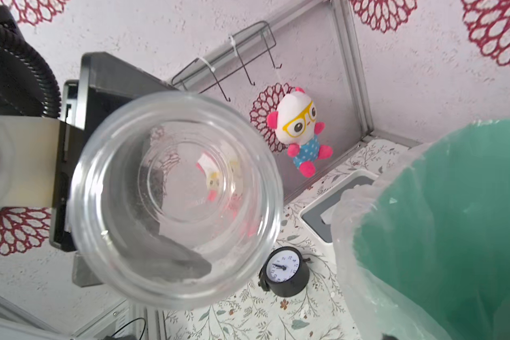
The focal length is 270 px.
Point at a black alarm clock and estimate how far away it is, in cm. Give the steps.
Location: (285, 273)
Endpoints: (274, 292), (298, 251)
Size in pixels = sqrt((298 - 274)^2 + (292 - 251)^2) = 48 px
Real size: about 8.9 cm
Distance from the camera = focal length * real size / size in pixels = 270 * 8.9 / 48 = 50.1 cm
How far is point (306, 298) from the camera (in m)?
0.51
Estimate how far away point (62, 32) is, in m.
0.49
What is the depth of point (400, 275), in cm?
27.2
